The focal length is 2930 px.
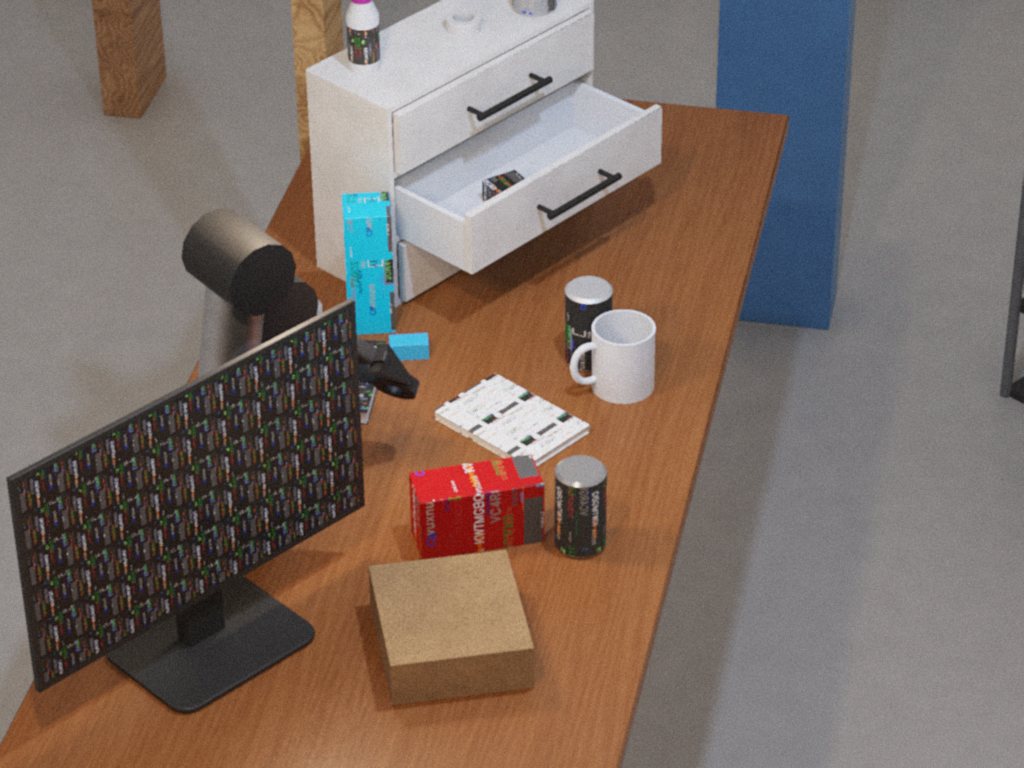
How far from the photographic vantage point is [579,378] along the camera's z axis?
4.026m

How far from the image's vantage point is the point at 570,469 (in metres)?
3.715

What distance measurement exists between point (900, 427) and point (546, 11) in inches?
61.90

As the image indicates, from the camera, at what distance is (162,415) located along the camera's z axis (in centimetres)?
338.3

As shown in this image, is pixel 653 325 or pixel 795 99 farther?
pixel 795 99

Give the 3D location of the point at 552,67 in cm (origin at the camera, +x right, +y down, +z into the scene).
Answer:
(5.9, -46.0, 426.5)

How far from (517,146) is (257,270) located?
88.9 cm

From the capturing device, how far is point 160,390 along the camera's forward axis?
5642 millimetres

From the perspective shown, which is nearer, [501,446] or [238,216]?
[238,216]

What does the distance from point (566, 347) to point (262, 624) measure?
68.8 cm

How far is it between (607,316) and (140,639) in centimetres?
83.3

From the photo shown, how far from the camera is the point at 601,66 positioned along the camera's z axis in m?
6.653

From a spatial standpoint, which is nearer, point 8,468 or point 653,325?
point 653,325

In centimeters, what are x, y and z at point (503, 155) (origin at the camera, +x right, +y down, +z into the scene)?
(-1.3, -33.6, 431.3)

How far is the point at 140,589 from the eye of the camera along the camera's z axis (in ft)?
11.432

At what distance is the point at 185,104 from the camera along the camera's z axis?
6.531 metres

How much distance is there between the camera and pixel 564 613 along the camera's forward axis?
3674 mm
